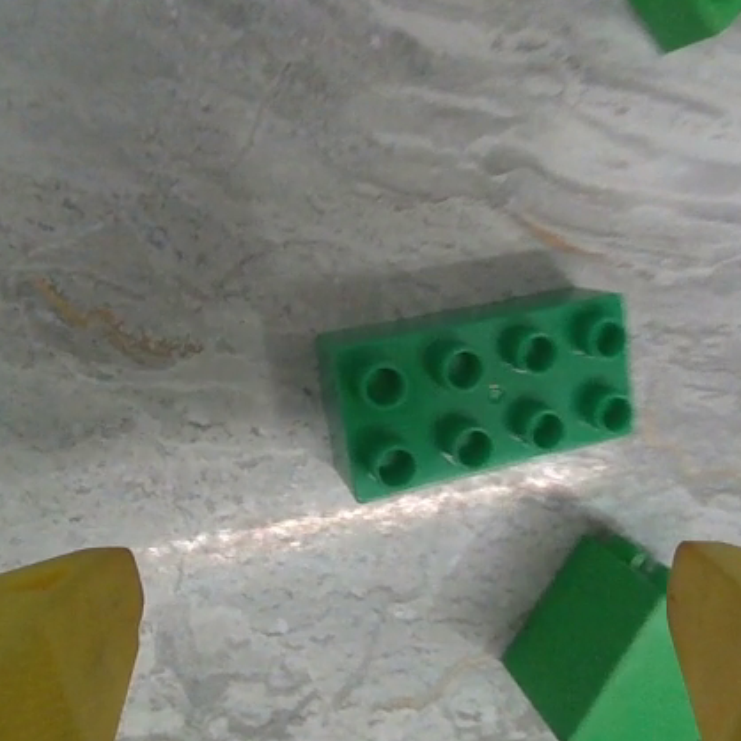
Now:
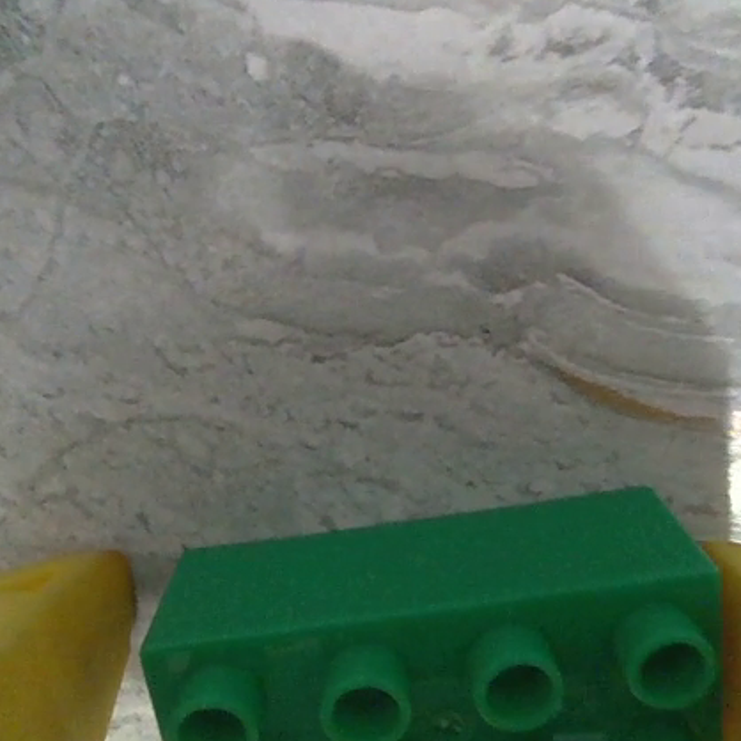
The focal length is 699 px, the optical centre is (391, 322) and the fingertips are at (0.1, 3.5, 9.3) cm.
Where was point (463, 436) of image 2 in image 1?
[475, 259]
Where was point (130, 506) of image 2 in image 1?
[280, 300]
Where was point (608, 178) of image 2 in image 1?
[548, 116]
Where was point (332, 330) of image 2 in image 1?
[407, 191]
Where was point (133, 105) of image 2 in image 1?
[308, 55]
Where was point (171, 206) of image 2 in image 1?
[323, 113]
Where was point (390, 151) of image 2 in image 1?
[441, 93]
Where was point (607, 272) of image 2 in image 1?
[549, 167]
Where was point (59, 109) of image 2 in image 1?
[266, 53]
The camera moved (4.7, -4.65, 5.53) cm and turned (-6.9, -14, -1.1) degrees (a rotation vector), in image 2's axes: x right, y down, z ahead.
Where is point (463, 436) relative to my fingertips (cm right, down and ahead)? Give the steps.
Match in image 1: (475, 259)
Lens distortion: small
Corrected for the turn = (475, 259) rotated by (6.9, 14, 1.1) degrees = (663, 169)
Disparity in y = 169 - 436 = -267 px
Pixels from centre = 169 - 322 = -153 px
Depth = (focal length × move down - pixels from centre × move ahead) / disparity = (699 × (-4.65) - (-153) × 5.53) / (-267) = (-3250.35 - (-846.09)) / (-267) = -2404.26 / (-267) = 9.0 cm
Right of the camera = (x - centre x) × depth / focal length = (463 - 391) × 9.0 / 699 = 0.9 cm
Down from the camera = (y - centre y) × depth / focal length = (436 - 322) × 9.0 / 699 = 1.5 cm
From the fingertips = (right, down, depth) - fingertips = (0.9, 1.5, 9.0) - (0.1, 3.5, 9.3) = (0.8, -2.0, -0.3) cm
If I closed now, would that point be between the fingertips? no
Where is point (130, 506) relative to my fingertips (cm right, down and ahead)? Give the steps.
Match in image 1: (280, 300)
Lens distortion: small
Corrected for the turn = (280, 300) rotated by (6.9, 14, 1.1) degrees = (453, 215)
Disparity in x = 453 - 130 = 323 px
Pixels from centre = 453 - 391 = 62 px
Depth = (focal length × move right - pixels from centre × move ahead) / disparity = (699 × 4.7 - 62 × 5.53) / 323 = (3285.3 - 342.86) / 323 = 2942.44 / 323 = 9.1 cm
Right of the camera = (x - centre x) × depth / focal length = (130 - 391) × 9.1 / 699 = -3.4 cm
Down from the camera = (y - centre y) × depth / focal length = (506 - 322) × 9.1 / 699 = 2.4 cm
From the fingertips = (right, down, depth) - fingertips = (-3.4, 2.4, 9.1) - (0.1, 3.5, 9.3) = (-3.5, -1.1, -0.2) cm
If I closed now, would that point be between the fingertips? maybe
